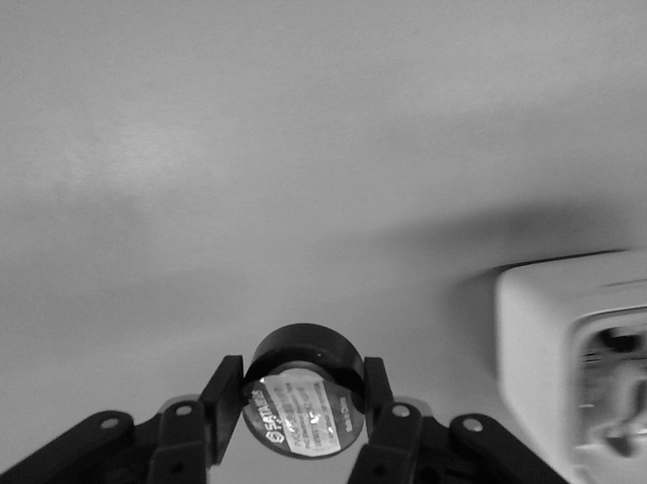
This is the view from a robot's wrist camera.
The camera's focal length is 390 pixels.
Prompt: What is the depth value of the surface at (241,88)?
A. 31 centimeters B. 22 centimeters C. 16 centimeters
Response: A. 31 centimeters

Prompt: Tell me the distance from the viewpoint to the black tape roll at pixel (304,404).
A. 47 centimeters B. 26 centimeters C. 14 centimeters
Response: C. 14 centimeters

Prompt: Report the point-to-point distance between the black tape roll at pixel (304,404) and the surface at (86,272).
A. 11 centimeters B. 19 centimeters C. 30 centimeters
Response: C. 30 centimeters

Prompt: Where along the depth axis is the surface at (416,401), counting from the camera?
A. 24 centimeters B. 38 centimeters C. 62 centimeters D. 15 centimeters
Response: B. 38 centimeters

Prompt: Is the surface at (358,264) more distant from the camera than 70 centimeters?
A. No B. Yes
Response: A. No

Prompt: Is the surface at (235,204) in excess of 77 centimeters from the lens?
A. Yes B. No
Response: B. No

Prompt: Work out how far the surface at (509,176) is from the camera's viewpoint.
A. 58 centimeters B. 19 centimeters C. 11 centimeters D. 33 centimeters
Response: D. 33 centimeters

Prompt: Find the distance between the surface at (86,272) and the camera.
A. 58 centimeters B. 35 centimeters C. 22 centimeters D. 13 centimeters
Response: B. 35 centimeters

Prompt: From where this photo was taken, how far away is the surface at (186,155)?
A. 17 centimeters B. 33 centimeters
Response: B. 33 centimeters

